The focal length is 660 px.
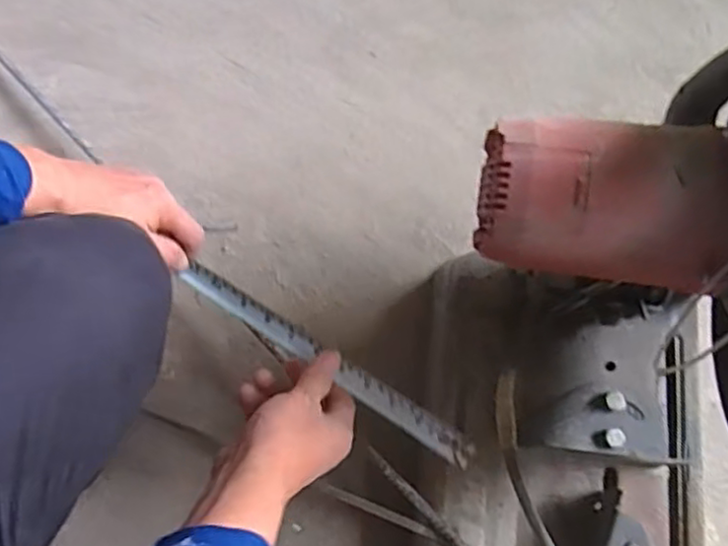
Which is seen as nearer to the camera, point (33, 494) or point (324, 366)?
point (33, 494)

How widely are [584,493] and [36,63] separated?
2.622 feet

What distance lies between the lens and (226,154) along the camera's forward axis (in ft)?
2.597

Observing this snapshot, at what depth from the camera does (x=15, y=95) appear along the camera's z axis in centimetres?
79.7

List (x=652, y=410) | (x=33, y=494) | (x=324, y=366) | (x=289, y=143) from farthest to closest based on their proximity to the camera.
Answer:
1. (x=289, y=143)
2. (x=652, y=410)
3. (x=324, y=366)
4. (x=33, y=494)

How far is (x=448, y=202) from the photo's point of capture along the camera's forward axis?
2.539ft

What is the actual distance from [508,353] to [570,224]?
0.292 meters

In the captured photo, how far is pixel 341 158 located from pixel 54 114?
343 mm

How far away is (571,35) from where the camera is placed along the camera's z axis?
33.68 inches

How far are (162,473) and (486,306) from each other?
1.230 feet

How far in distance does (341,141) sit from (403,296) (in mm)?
214

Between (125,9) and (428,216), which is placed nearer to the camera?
(428,216)

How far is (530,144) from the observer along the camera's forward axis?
384 mm

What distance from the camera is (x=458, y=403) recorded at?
655mm

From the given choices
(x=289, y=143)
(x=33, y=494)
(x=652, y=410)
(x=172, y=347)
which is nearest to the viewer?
(x=33, y=494)

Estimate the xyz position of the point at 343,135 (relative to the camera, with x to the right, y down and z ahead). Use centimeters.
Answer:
(-2.5, -17.0, 81.2)

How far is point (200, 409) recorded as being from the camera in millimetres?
691

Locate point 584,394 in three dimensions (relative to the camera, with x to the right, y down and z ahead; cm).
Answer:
(21.4, 11.8, 63.8)

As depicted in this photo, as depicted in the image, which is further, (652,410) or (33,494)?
(652,410)

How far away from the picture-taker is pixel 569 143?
381mm

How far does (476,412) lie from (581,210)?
317mm

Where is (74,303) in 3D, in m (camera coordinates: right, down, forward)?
(-0.170, 0.018, 0.386)

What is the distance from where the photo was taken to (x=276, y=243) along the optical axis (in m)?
0.751
